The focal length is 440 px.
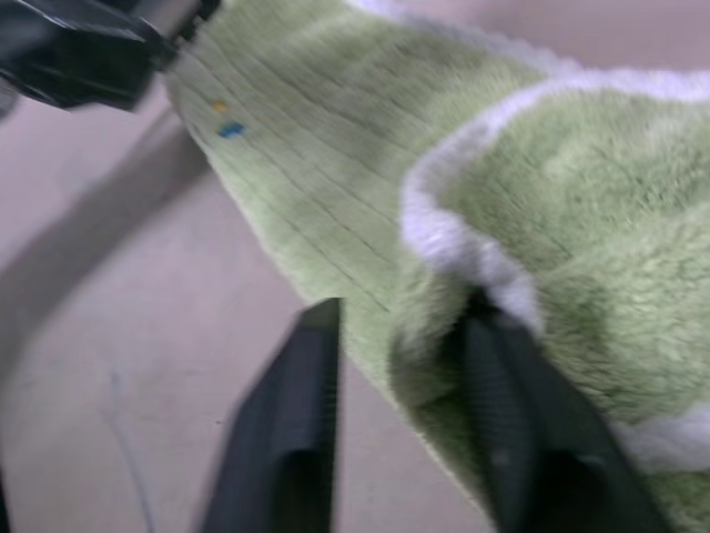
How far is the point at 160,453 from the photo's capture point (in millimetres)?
162

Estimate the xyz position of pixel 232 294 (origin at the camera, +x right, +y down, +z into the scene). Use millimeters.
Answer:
(-47, 11, 179)

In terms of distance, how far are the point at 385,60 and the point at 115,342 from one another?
6.65 inches

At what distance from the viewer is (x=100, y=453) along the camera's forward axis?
17.2 centimetres

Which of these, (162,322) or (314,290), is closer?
(314,290)

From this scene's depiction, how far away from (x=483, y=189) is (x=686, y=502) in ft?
0.253

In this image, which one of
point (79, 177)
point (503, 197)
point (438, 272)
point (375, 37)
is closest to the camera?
point (438, 272)

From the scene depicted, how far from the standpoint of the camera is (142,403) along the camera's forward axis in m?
0.175

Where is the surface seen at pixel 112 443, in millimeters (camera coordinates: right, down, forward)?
(-93, 70, 172)

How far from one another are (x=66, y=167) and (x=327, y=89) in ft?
0.702

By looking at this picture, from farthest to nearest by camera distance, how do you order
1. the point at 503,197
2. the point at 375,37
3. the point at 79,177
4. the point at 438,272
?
the point at 79,177, the point at 375,37, the point at 503,197, the point at 438,272

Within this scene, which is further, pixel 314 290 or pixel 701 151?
pixel 314 290

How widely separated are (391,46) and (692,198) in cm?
13.0

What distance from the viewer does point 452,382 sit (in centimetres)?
8.4

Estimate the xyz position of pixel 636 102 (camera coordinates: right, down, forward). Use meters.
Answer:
(0.074, -0.042, 0.112)

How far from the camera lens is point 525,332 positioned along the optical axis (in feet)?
0.243

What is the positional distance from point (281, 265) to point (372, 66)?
0.090m

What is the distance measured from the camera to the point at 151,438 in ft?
0.546

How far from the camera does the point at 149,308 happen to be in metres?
0.198

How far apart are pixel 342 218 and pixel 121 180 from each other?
0.179m

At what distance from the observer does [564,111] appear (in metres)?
0.120

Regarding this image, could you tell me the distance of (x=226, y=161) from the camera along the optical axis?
191 mm
